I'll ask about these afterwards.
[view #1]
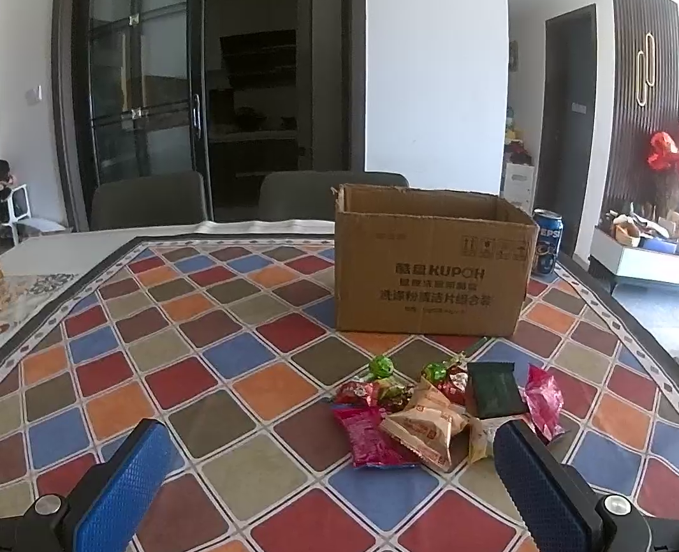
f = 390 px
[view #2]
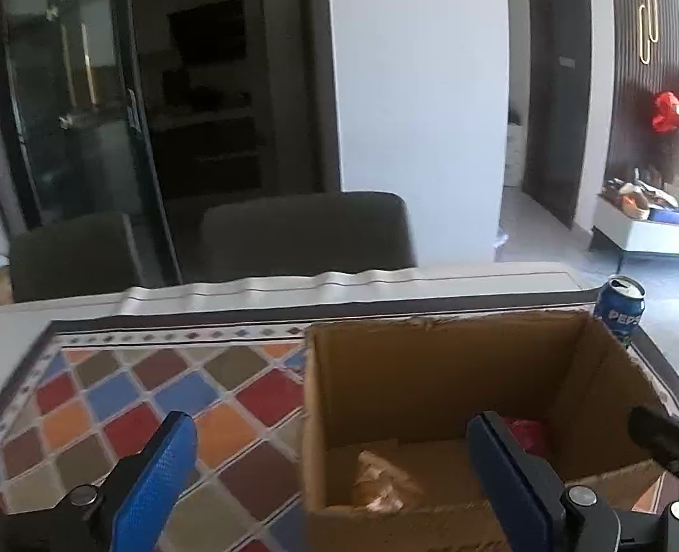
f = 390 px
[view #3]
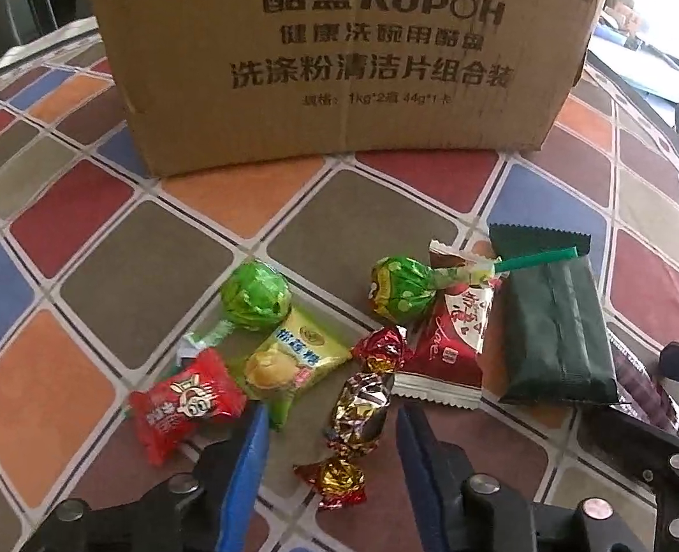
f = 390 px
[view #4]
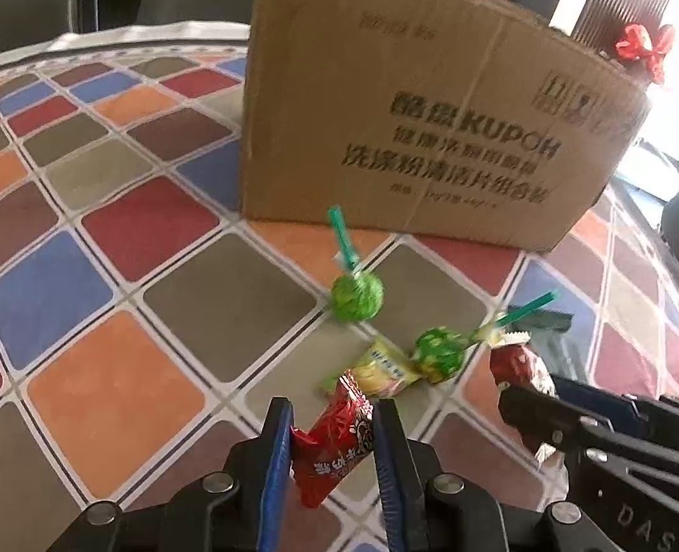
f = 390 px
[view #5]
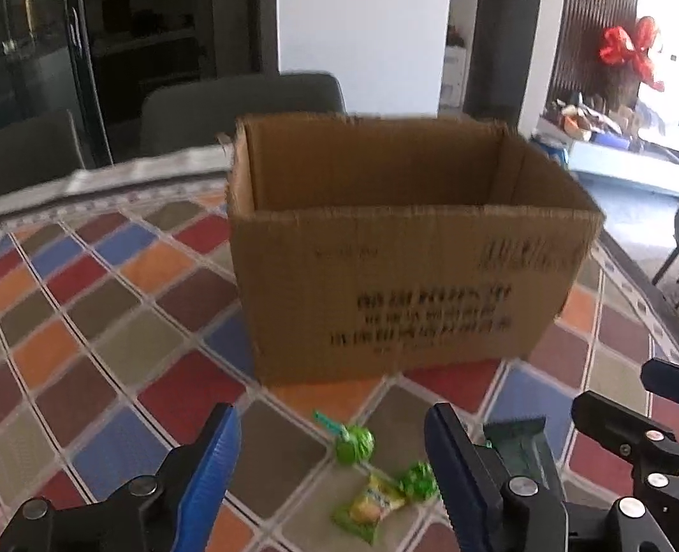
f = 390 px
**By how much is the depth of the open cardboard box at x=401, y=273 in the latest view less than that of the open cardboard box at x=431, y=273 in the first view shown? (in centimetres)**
21.4 centimetres

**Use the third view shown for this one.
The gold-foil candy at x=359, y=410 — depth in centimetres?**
11.2 centimetres

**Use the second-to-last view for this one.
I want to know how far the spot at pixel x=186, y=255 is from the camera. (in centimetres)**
20.0 centimetres

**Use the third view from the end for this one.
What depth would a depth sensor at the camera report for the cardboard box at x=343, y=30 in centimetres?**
13.6 centimetres

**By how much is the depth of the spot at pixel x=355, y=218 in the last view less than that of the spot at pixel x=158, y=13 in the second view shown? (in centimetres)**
232.7 centimetres

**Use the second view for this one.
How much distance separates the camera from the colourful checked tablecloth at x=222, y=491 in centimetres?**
30.9 centimetres

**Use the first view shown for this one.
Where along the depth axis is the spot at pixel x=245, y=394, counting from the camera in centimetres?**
36.8 centimetres

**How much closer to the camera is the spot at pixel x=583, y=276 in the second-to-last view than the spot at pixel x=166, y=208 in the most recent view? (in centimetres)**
20.3 centimetres

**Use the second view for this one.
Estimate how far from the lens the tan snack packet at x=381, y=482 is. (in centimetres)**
27.4 centimetres

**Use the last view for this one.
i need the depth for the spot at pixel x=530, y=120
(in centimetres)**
235.0 centimetres

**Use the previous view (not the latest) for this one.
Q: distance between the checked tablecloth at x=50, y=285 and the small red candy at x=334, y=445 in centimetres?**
17.1 centimetres

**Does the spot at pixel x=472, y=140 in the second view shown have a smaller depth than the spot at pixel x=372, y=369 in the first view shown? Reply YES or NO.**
NO

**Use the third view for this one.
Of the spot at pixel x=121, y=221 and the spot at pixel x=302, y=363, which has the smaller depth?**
the spot at pixel x=302, y=363

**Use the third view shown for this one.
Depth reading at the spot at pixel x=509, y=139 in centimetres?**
20.1 centimetres

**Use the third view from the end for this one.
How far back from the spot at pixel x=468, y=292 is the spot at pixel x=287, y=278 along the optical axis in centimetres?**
2.3 centimetres

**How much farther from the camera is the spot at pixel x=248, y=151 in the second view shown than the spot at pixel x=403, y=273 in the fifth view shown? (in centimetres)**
284.6 centimetres

